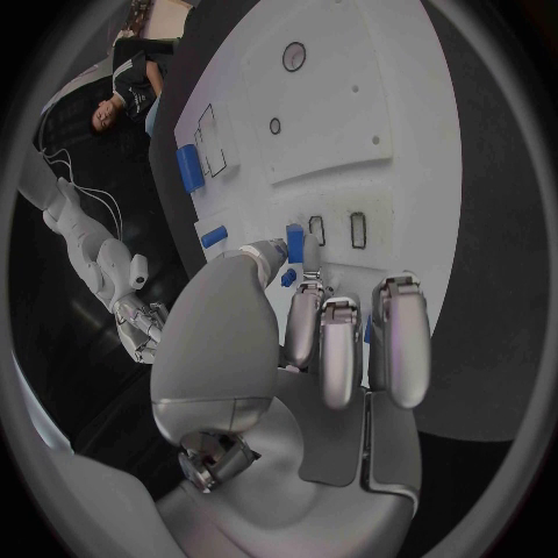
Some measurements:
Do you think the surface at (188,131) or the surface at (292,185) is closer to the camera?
The surface at (292,185)
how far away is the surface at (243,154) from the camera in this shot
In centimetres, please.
~15.4 cm
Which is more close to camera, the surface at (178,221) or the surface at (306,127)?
The surface at (306,127)
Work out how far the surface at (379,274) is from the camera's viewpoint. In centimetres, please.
~12.0 cm
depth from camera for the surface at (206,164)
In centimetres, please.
~18.0 cm
